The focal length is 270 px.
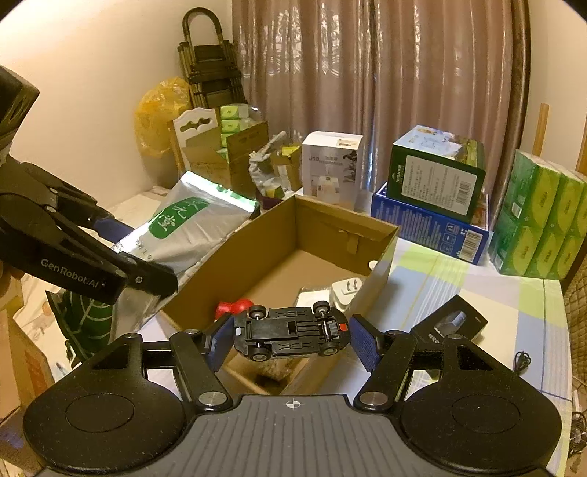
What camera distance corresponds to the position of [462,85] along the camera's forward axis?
3.290ft

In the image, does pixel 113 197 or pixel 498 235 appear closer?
pixel 498 235

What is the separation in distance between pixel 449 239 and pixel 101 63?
5.830 ft

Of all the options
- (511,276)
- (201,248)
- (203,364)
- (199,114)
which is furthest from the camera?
(199,114)

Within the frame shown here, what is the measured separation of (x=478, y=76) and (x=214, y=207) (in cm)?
148.2

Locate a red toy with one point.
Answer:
[234,306]

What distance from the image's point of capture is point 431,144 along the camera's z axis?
0.506m

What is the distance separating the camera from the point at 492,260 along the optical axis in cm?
52.2

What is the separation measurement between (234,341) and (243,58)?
83.94 inches

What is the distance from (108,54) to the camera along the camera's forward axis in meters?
0.955

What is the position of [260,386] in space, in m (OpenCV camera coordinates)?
(-0.044, 0.183, 0.346)

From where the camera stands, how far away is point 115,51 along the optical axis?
0.976m

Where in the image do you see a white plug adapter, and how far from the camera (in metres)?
(346, 290), 0.439 metres

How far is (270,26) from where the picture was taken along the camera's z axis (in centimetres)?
134.7

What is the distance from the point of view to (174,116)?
4.196ft

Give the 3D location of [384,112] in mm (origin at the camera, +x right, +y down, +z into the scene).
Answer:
(514, -790, 1332)

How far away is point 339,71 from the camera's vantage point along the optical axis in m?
1.338

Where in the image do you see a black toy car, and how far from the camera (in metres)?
(289, 332), 0.132 metres

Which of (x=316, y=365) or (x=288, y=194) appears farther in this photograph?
(x=288, y=194)

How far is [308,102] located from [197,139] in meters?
0.761
